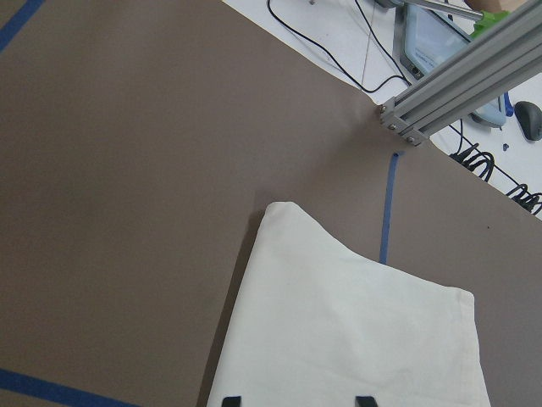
Find the aluminium frame post. Give the pixel, then the depth in m.

column 458, row 86, 0.428 m

Looking at this photo, what's the depth of point column 130, row 336? Tell me briefly.

About 0.276 m from the camera.

Please tell me whether point column 288, row 326 or point column 34, row 298 is farther from the camera. Answer in a sentence.

Point column 288, row 326 is further away.

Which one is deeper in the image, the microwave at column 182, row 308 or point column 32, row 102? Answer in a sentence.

I'd need a view that shows the microwave, and this one doesn't.

